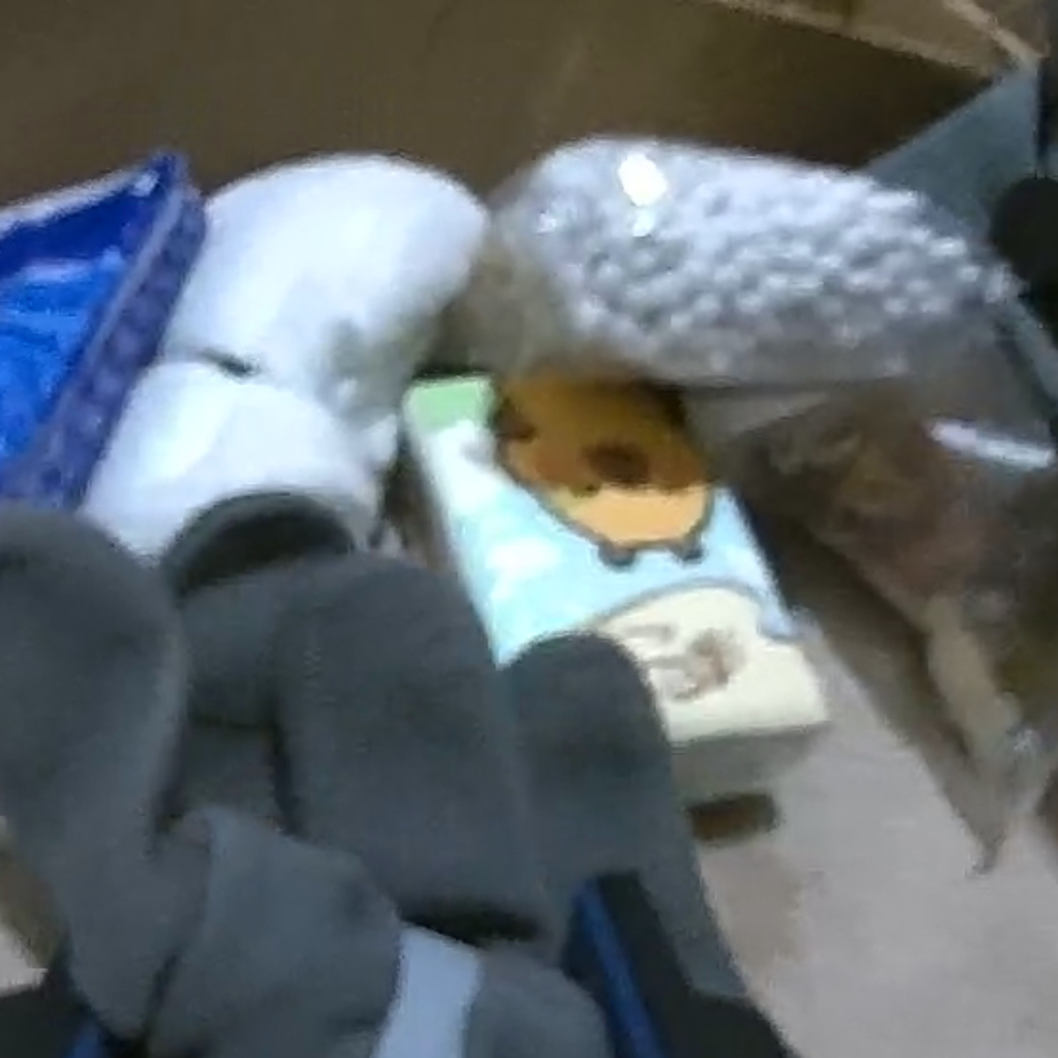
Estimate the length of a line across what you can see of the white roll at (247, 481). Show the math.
Real size ≈ 3.3 cm
Opposite edges: (110, 442), (376, 519)
Size in the image = sqrt((376 - 110)^2 + (519 - 442)^2) = 277 px
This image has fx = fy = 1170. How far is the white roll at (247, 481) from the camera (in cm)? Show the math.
Distance = focal length * real size / size in the image = 1170 * 3.3 / 277 = 13.9 cm
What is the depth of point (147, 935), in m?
0.10
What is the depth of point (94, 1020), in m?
0.10
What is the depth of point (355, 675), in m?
0.11
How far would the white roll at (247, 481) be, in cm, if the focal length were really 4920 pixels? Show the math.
Distance = focal length * real size / size in the image = 4920 * 3.3 / 277 = 58.6 cm
